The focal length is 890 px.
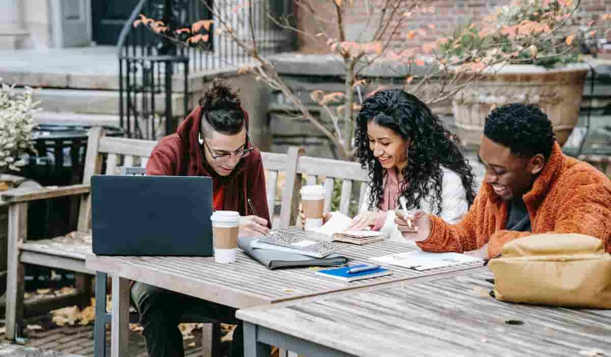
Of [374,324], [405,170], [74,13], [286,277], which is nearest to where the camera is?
[374,324]

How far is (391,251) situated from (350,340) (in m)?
1.15

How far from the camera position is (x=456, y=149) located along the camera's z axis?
4.21 meters

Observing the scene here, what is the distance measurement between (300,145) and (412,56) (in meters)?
4.67

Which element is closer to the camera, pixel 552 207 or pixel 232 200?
pixel 552 207

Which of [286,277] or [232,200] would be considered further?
[232,200]

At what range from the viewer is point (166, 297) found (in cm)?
362

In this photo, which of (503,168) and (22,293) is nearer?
(503,168)

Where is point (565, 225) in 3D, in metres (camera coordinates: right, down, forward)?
(0.87, 0.16, 2.95)

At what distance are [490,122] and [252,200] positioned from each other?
56.6 inches

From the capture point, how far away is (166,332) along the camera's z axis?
3596 mm

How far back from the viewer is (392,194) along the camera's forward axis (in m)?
4.13

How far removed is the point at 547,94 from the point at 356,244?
17.1 feet

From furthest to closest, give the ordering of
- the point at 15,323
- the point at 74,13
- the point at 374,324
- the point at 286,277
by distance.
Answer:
1. the point at 74,13
2. the point at 15,323
3. the point at 286,277
4. the point at 374,324

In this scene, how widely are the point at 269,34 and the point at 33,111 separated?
5.65m

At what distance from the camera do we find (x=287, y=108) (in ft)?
32.3

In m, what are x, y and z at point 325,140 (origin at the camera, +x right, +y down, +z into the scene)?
(0.23, -0.43, 9.98)

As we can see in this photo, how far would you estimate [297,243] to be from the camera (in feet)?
11.2

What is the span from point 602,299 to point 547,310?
15 cm

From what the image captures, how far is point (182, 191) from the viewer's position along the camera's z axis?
3.13 metres

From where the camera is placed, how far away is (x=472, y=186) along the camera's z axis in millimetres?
4098

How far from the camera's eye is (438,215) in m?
3.99

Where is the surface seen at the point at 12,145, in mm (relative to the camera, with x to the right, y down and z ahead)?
(-1774, -199, 5359)
